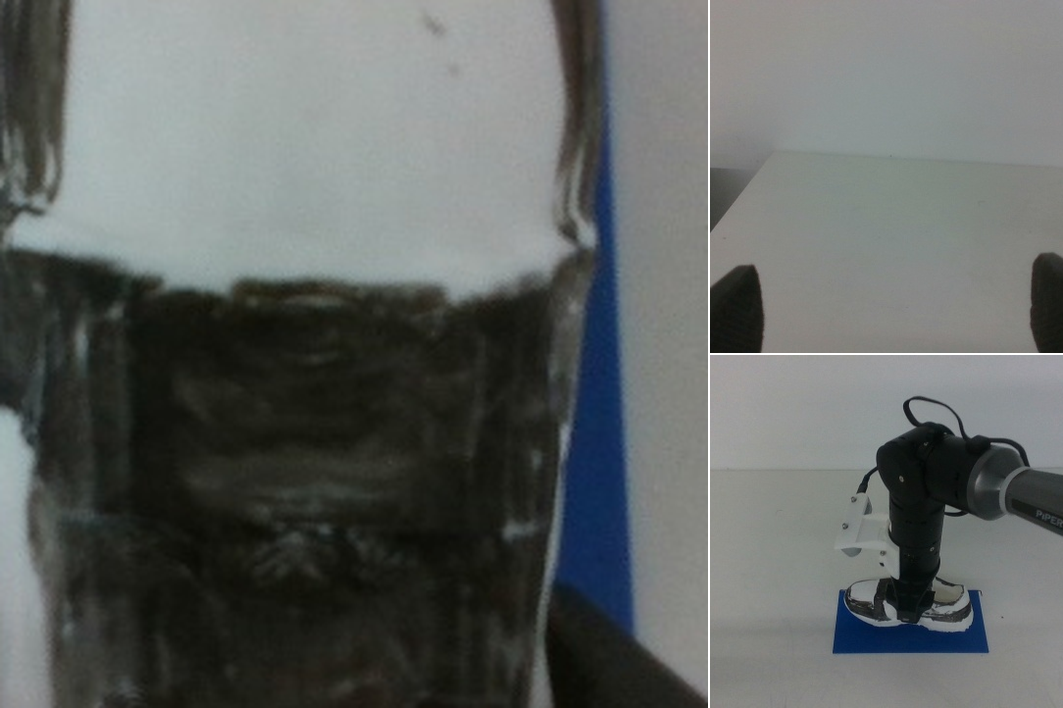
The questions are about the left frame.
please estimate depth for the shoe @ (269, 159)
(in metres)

0.07 m

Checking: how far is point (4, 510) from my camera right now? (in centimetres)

8 cm

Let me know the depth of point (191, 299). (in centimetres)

7 cm

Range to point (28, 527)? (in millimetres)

80 mm

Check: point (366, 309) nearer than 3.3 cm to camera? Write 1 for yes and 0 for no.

0

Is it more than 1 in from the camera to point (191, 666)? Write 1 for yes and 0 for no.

1

